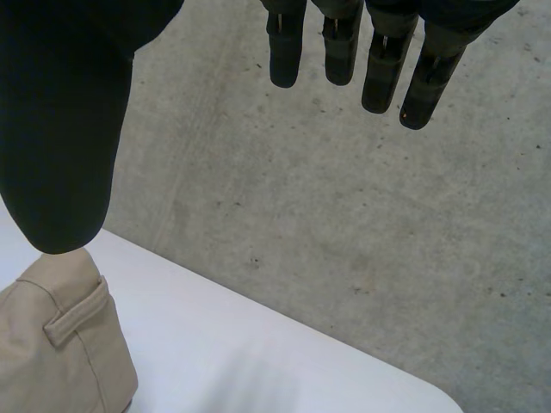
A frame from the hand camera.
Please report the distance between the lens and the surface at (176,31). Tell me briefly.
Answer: It's 65.7 cm away.
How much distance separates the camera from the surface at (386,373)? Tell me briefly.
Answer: 61.4 cm from the camera.
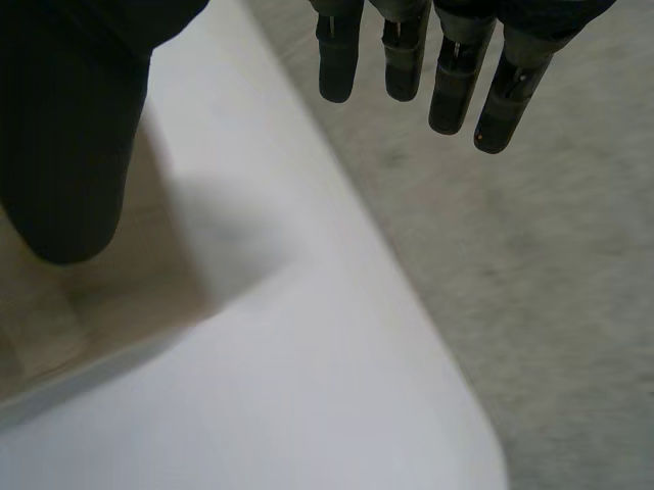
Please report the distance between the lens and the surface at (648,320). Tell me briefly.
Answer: It's 49.7 cm away.
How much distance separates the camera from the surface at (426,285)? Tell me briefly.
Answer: 58.2 cm from the camera.
